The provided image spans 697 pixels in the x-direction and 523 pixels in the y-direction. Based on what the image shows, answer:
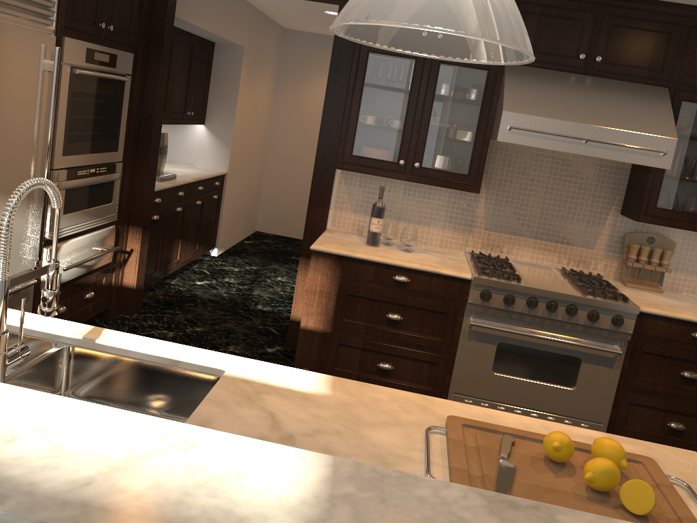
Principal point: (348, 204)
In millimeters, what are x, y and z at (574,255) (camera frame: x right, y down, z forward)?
(1478, 333, 3925)

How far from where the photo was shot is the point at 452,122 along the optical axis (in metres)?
3.62

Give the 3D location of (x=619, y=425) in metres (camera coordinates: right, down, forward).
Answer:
(1.55, 1.26, 3.43)

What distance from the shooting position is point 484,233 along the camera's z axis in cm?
398

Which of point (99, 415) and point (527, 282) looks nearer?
point (99, 415)

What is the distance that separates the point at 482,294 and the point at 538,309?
317 mm

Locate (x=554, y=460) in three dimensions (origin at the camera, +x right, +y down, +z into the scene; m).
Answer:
(0.50, 0.63, 1.47)

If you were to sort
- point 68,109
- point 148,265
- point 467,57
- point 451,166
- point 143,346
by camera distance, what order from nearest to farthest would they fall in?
point 467,57 < point 143,346 < point 68,109 < point 451,166 < point 148,265

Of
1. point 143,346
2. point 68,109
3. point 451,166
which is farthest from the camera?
point 451,166

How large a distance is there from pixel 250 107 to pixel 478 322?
4.01m

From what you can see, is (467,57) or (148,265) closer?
(467,57)

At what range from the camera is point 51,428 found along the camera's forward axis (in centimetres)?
100

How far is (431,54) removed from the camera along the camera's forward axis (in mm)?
1084

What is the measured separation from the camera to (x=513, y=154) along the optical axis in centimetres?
389

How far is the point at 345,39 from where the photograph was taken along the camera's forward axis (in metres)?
3.92

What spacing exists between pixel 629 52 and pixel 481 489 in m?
3.11

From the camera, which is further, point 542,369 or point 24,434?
point 542,369

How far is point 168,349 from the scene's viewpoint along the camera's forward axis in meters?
1.81

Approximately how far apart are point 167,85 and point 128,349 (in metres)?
3.73

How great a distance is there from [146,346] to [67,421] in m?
0.78

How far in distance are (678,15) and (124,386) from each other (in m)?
3.40

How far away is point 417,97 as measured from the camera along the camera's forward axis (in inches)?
143

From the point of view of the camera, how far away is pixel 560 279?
366 centimetres
